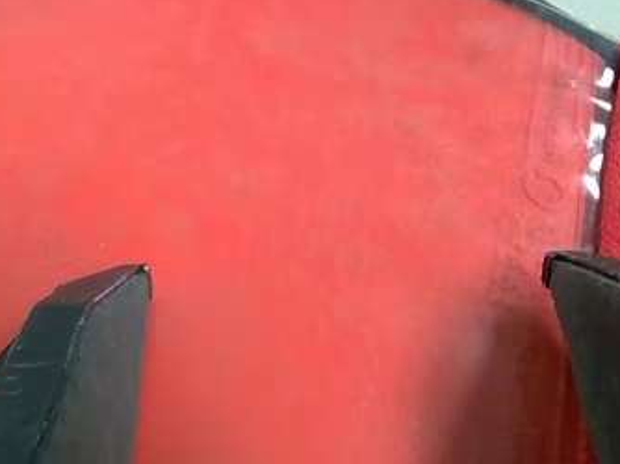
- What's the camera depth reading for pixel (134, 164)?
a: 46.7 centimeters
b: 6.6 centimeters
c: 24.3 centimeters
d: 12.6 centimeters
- d
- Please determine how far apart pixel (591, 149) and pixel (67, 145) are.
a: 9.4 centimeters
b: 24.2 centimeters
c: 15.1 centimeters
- a
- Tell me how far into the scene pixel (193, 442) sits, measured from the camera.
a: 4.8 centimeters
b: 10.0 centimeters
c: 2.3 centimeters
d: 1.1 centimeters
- b
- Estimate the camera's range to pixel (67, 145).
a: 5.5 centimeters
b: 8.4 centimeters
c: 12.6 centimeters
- c
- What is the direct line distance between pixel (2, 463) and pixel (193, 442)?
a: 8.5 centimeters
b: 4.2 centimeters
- b
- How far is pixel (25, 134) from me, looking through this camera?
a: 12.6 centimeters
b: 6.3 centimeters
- a
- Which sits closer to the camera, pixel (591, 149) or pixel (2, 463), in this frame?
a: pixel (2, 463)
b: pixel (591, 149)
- a
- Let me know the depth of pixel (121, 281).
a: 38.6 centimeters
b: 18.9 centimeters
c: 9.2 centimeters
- c
